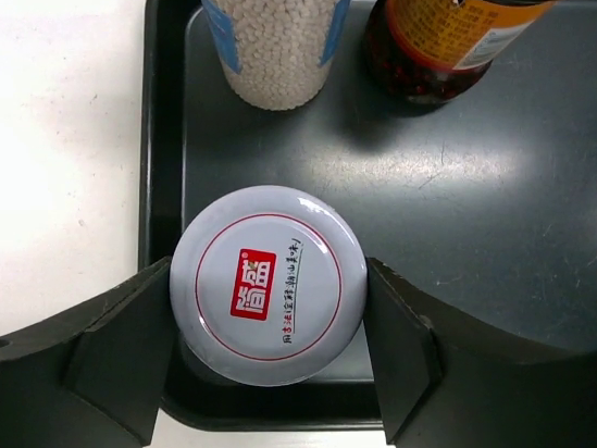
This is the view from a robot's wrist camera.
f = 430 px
Let me know the depth of the spot at pixel (241, 331). (Unit: inches) -> The spot at pixel (241, 331) is at a depth of 4.9 in.
Range to the spot at pixel (243, 135), in inches? -> The spot at pixel (243, 135) sits 8.9 in from the camera.
Measure the straight-line distance from the spot at pixel (53, 110) to the spot at pixel (201, 344). (Unit: inches) -> The spot at pixel (53, 110) and the spot at pixel (201, 344) are 6.8 in apart.
